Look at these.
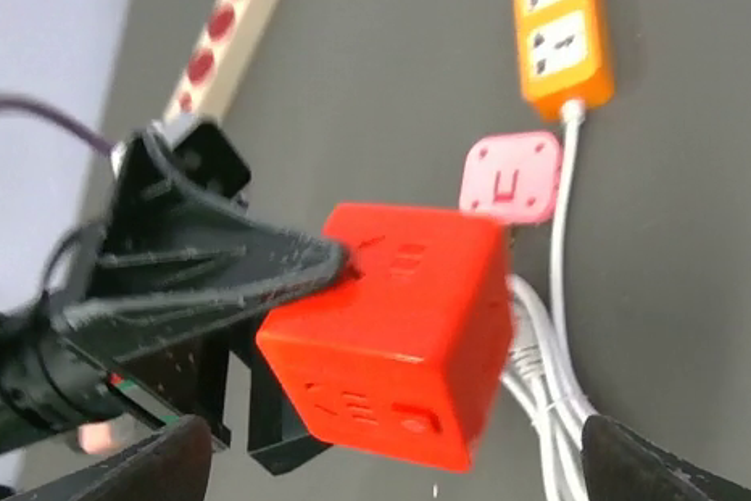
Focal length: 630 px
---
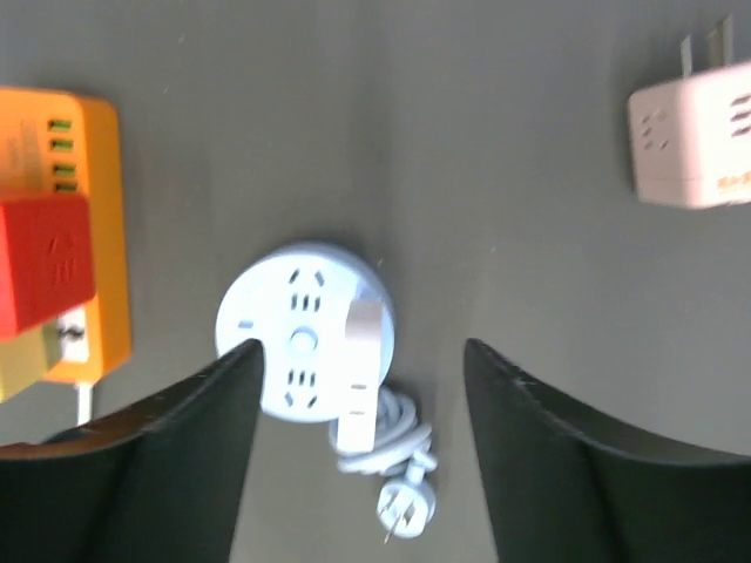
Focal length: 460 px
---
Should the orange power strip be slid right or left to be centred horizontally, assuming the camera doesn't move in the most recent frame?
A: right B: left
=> A
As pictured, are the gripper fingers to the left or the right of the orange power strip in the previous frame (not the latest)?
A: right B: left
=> B
